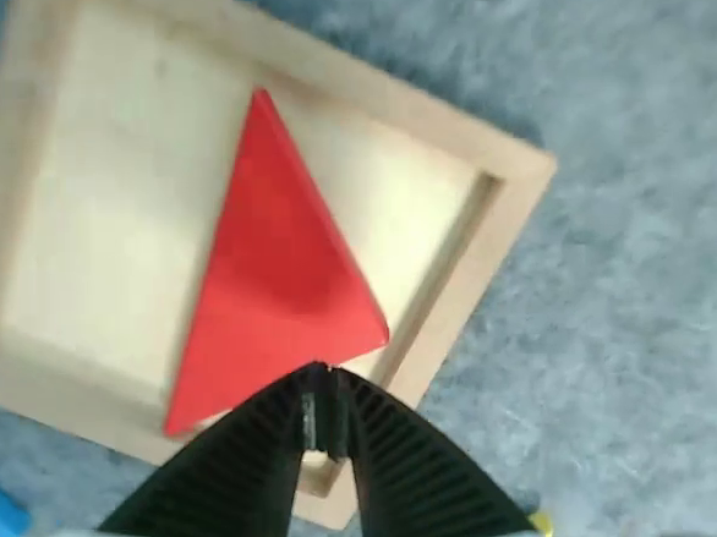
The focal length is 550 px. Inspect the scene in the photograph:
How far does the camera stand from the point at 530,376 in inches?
5.99

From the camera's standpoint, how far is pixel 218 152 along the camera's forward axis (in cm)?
13.2

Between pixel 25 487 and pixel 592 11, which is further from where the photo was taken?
pixel 25 487

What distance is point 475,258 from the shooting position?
0.435 ft

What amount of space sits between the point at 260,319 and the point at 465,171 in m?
0.06

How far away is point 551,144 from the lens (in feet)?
0.43

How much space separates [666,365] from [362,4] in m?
0.12

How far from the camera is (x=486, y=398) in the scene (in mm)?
155

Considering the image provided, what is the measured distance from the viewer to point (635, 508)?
16.6 cm

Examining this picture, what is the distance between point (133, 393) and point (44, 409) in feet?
0.07

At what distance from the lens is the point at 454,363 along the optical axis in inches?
5.97

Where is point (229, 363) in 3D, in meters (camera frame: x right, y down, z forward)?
(-0.035, 0.026, 0.150)

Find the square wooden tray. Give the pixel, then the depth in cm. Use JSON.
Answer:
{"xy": [423, 127], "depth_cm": 12.3}

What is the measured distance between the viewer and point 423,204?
0.443 ft

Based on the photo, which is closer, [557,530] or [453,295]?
[453,295]

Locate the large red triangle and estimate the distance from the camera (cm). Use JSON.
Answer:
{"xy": [275, 262], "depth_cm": 13.8}

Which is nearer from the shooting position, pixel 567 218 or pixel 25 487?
pixel 567 218

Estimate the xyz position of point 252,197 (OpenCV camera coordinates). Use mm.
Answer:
(-25, -17, 133)

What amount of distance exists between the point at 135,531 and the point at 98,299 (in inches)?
3.33
